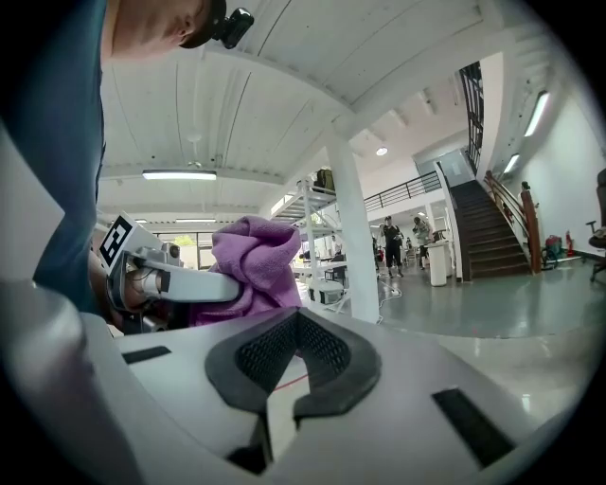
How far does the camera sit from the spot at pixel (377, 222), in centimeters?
Around 733.3cm

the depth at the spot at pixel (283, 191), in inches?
Around 117.9in

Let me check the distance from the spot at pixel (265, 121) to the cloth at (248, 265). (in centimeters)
Around 210.9cm

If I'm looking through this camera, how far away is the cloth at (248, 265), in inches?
Around 4.9in

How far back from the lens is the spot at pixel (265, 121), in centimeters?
Around 151.3cm

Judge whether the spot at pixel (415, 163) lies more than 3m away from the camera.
Yes

